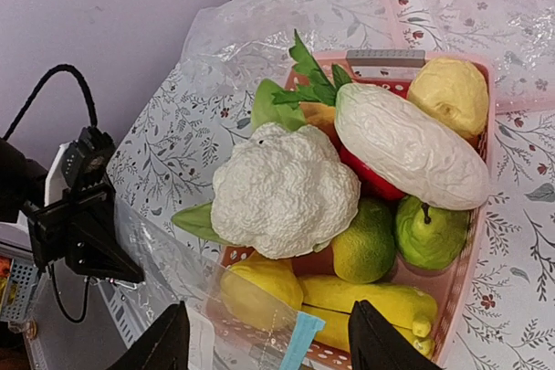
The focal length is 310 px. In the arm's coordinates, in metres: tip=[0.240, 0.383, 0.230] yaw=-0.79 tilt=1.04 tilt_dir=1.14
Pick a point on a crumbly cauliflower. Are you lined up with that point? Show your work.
Crumbly cauliflower: at (286, 194)
Going straight down, the gripper lands at: (388, 305)
Offset right in the image ≈ -0.034 m
Offset up in the image ≈ 0.080 m
Image right, in the arm's axes = (cos(yaw), sin(yaw)) = (cos(-0.79), sin(-0.79)) = (0.704, -0.710)
Image up, in the arm's axes = (-sin(yaw), cos(yaw)) = (0.710, 0.704)
Move = offset right × image right + offset up × image up = -0.034 × (0.704, -0.710) + 0.080 × (0.710, 0.704) = (0.033, 0.080) m
New position = tip + move = (0.240, 0.383) + (0.033, 0.080) = (0.273, 0.463) m
Length of the move = √(0.033² + 0.080²) = 0.087 m
Lined up (within 0.02 m)? 0.087 ≥ 0.02, so no
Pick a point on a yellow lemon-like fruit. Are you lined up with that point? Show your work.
Yellow lemon-like fruit: at (448, 89)
Going straight down, the gripper lands at: (388, 305)
Offset right in the image ≈ 0.091 m
Offset up in the image ≈ 0.131 m
Image right, in the arm's axes = (cos(yaw), sin(yaw)) = (cos(-0.79), sin(-0.79)) = (0.704, -0.710)
Image up, in the arm's axes = (-sin(yaw), cos(yaw)) = (0.710, 0.704)
Move = offset right × image right + offset up × image up = 0.091 × (0.704, -0.710) + 0.131 × (0.710, 0.704) = (0.157, 0.028) m
New position = tip + move = (0.240, 0.383) + (0.157, 0.028) = (0.397, 0.411) m
Length of the move = √(0.157² + 0.028²) = 0.159 m
Lined up (within 0.02 m)? 0.159 ≥ 0.02, so no
